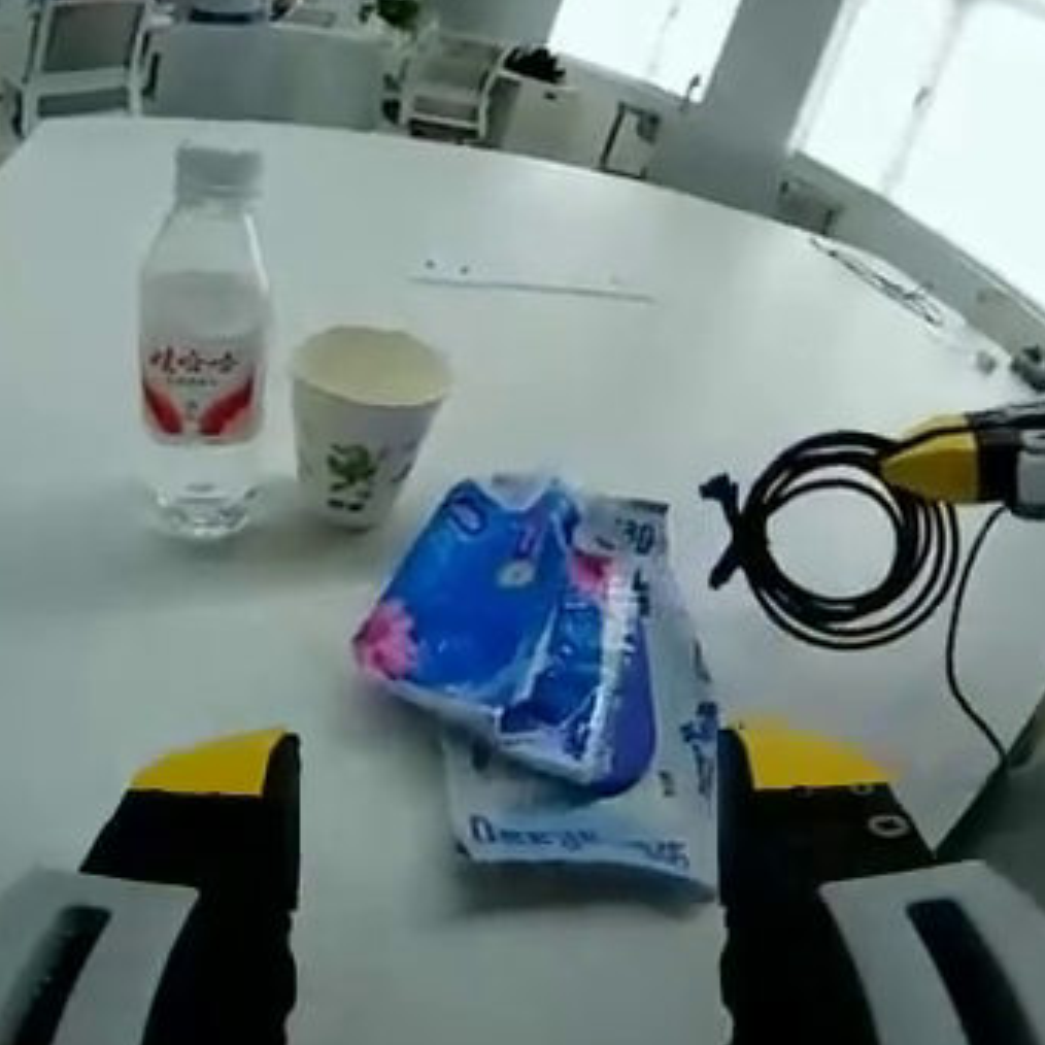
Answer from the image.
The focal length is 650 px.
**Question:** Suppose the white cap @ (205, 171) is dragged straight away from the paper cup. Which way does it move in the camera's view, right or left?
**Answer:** left

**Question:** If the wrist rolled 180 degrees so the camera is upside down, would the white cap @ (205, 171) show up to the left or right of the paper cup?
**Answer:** right

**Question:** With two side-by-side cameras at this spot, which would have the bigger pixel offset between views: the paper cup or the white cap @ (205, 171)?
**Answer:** the white cap

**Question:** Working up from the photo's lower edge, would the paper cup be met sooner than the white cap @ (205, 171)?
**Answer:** yes

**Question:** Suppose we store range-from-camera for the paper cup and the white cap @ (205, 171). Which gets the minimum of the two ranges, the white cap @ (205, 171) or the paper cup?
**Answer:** the white cap

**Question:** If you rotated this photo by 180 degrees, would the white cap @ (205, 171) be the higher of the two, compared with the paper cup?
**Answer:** no

